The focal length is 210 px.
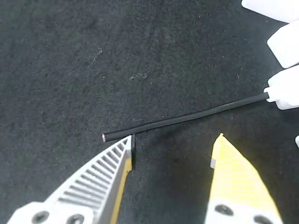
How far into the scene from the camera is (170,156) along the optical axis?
0.161 metres

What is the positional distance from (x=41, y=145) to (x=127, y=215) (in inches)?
3.30

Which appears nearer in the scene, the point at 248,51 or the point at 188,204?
the point at 188,204

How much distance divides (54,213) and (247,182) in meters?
0.079

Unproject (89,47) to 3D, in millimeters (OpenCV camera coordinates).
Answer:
(-47, -53, 180)

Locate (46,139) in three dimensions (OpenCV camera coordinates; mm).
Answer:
(-76, 23, 165)

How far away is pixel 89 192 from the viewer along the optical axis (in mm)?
85

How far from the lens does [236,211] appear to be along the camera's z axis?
77mm

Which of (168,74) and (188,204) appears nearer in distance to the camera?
(188,204)

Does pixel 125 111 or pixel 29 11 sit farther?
pixel 29 11

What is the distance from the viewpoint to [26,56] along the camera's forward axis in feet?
0.588

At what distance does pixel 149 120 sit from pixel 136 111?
1.2cm

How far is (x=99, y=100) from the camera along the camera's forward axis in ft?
0.560

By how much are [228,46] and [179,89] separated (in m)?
0.056

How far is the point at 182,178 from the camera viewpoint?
0.157 metres

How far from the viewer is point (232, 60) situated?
176mm

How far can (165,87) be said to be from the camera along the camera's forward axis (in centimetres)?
17.2
